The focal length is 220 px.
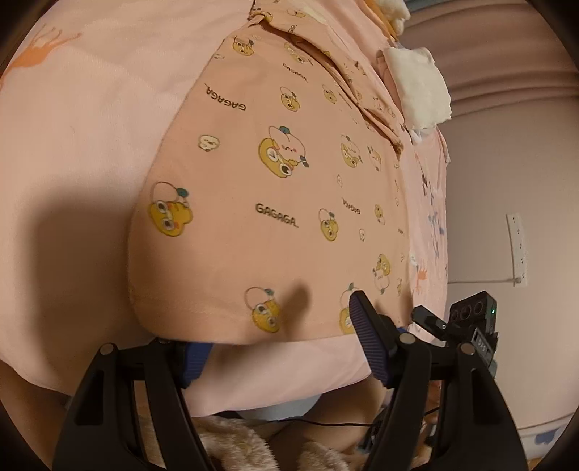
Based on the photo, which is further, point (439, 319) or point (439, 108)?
point (439, 108)

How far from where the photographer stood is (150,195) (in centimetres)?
9.0

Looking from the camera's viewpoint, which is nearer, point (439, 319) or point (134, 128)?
point (134, 128)

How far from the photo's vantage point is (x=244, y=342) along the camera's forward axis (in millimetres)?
115

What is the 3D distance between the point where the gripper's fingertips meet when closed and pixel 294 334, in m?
0.033

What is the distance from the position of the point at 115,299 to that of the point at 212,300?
0.050m

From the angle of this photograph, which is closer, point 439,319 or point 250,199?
point 250,199

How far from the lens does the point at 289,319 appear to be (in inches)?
5.49

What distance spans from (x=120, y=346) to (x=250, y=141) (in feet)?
0.463

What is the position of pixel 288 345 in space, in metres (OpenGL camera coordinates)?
(-0.001, -0.073, -0.138)

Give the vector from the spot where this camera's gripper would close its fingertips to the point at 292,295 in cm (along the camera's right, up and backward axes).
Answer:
(0.2, -0.4, -1.4)

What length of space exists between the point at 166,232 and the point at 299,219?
9.3 centimetres

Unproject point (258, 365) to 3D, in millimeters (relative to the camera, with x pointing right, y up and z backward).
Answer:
(-20, -80, -123)

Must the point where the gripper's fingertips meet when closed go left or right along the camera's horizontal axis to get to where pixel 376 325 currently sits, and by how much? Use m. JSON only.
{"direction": "right", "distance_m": 0.038}

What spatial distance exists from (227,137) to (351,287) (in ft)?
0.532

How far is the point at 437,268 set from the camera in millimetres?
546

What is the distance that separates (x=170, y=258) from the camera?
0.309ft

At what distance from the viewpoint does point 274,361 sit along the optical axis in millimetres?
131

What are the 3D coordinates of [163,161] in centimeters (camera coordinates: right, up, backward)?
(-6.5, 3.9, -9.6)

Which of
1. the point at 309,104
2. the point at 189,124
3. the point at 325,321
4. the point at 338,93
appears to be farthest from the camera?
the point at 338,93

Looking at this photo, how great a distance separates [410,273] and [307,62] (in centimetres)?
35.9

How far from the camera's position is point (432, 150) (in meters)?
0.664

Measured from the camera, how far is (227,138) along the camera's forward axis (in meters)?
0.124

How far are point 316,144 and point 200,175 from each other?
0.385 feet

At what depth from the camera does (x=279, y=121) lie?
15.9cm

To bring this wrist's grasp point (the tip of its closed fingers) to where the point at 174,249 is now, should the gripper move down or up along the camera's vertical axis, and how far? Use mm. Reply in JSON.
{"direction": "up", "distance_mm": 29}

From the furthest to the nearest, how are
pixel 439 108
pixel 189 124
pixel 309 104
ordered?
pixel 439 108 > pixel 309 104 > pixel 189 124
